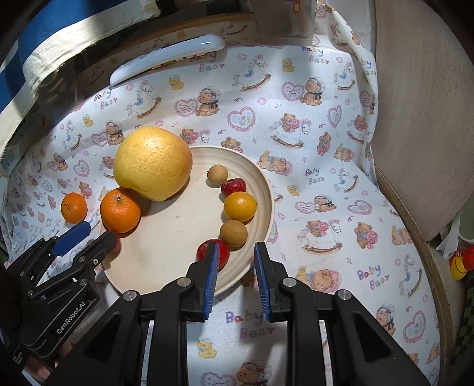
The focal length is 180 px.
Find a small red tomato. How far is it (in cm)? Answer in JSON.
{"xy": [233, 185], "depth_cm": 18.1}
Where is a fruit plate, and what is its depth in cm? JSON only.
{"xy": [157, 254], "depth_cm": 16.5}
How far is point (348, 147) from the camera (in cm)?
24.2
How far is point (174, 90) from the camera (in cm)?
17.1
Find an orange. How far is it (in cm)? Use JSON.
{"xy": [121, 213], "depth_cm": 16.1}
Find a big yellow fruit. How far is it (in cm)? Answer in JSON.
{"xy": [153, 161], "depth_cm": 15.0}
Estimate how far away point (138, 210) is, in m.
0.18
